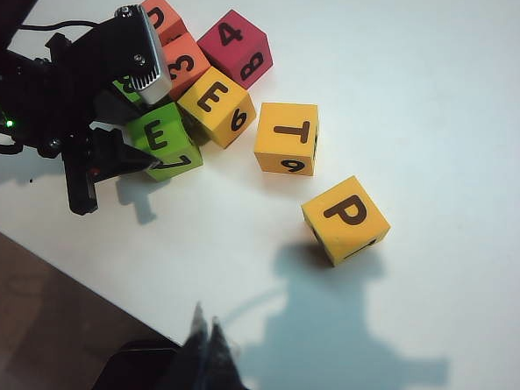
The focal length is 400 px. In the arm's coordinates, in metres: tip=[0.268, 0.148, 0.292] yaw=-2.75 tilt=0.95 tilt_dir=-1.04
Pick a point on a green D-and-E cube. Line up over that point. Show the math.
Green D-and-E cube: at (157, 133)
Going straight down, the gripper lands at: (298, 340)
Gap right in the image ≈ -0.123 m
Gap up in the image ≈ 0.177 m
Image right, in the arm's axes = (cos(yaw), sin(yaw)) = (cos(-2.75), sin(-2.75)) = (-0.924, -0.382)
Image up, in the arm's axes = (-sin(yaw), cos(yaw)) = (0.382, -0.924)
Move = gap right × image right + gap up × image up = -0.123 × (-0.924, -0.382) + 0.177 × (0.382, -0.924) = (0.181, -0.117) m
New position = tip + move = (0.268, 0.148) + (0.181, -0.117) = (0.449, 0.031) m
Length of the move = √(0.181² + (-0.117)²) = 0.216 m
Lined up before the move (within 0.02 m)? 0.216 ≥ 0.02, so no
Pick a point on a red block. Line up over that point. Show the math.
Red block: at (235, 46)
Going straight down, the gripper lands at: (298, 340)
Gap right in the image ≈ -0.048 m
Gap up in the image ≈ 0.263 m
Image right, in the arm's axes = (cos(yaw), sin(yaw)) = (cos(-2.75), sin(-2.75)) = (-0.924, -0.382)
Image up, in the arm's axes = (-sin(yaw), cos(yaw)) = (0.382, -0.924)
Move = gap right × image right + gap up × image up = -0.048 × (-0.924, -0.382) + 0.263 × (0.382, -0.924) = (0.145, -0.225) m
New position = tip + move = (0.268, 0.148) + (0.145, -0.225) = (0.413, -0.077) m
Length of the move = √(0.145² + (-0.225)²) = 0.268 m
Lined up before the move (within 0.02 m)? 0.268 ≥ 0.02, so no
